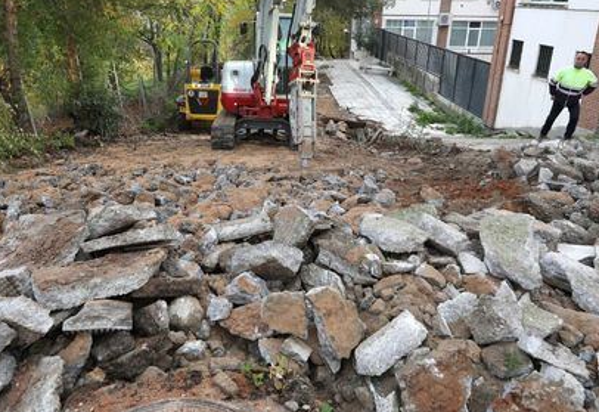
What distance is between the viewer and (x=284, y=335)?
9.41ft

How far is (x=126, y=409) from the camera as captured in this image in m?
2.50

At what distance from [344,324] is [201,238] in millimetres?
1326

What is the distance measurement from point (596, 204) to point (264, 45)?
18.4 ft

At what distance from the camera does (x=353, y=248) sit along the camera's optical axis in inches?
130

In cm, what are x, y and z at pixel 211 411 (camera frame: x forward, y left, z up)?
(253, 45, -103)

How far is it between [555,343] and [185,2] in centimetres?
1141

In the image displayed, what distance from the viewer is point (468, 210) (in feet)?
14.3

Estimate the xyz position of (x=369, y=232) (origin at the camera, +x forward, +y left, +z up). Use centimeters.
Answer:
(352, -49, -18)

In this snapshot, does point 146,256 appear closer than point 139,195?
Yes

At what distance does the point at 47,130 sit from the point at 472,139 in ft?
24.1

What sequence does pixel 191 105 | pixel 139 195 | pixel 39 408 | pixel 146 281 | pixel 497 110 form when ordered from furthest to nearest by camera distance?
pixel 497 110, pixel 191 105, pixel 139 195, pixel 146 281, pixel 39 408

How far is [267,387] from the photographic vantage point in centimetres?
269

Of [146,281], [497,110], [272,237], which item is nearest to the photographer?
[146,281]

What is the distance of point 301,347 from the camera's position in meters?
2.80

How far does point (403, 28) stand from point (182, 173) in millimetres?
23514

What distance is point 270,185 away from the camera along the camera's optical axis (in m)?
5.16

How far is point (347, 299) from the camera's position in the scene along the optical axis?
302cm

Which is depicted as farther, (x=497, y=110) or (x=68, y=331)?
(x=497, y=110)

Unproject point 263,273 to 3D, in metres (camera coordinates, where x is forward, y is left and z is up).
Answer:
(3.15, 0.23, -0.43)

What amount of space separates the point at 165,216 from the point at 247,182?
1.61 metres

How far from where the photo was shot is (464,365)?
2649mm

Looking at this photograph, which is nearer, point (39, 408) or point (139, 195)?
point (39, 408)
